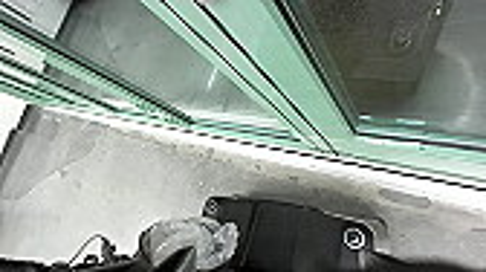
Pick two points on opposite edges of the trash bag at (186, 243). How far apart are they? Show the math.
Actual size ≈ 26.9 cm
Edges: (140, 243), (235, 243)
Apparent size = 235 - 140 = 95 px
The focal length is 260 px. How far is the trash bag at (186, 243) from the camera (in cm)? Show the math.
Distance from the camera = focal length * actual size / apparent size = 260 * 26.9 / 95 = 73.6 cm
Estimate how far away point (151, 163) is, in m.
1.722
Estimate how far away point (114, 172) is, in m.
1.915
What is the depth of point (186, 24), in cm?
45.1
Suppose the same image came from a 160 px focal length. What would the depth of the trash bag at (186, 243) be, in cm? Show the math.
Distance from the camera = focal length * actual size / apparent size = 160 * 26.9 / 95 = 45.3 cm
